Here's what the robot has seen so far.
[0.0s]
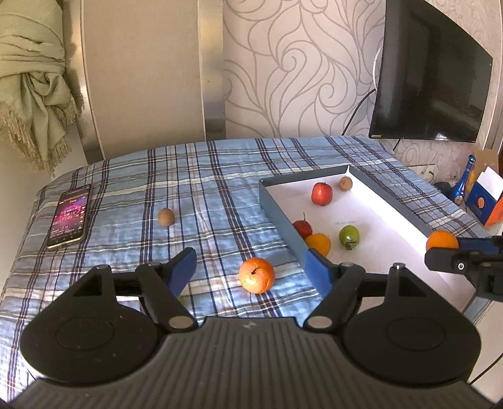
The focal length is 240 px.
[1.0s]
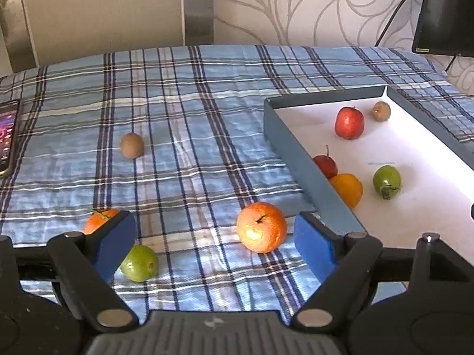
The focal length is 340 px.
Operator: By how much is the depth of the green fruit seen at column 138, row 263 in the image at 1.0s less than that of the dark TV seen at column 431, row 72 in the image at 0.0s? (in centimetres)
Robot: 33.8
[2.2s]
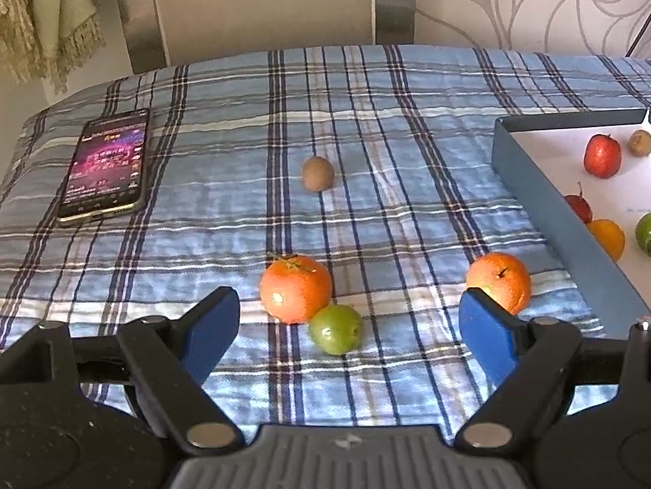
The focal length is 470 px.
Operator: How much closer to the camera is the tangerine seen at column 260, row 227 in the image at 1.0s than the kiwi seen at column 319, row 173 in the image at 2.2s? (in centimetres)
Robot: 10.6
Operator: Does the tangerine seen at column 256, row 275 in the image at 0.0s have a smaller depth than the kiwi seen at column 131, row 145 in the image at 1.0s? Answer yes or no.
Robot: Yes
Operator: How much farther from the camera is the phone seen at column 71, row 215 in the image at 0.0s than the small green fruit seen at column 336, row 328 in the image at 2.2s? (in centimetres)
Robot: 8.3
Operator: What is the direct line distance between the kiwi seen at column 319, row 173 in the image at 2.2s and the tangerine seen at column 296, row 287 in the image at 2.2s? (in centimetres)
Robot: 11.8
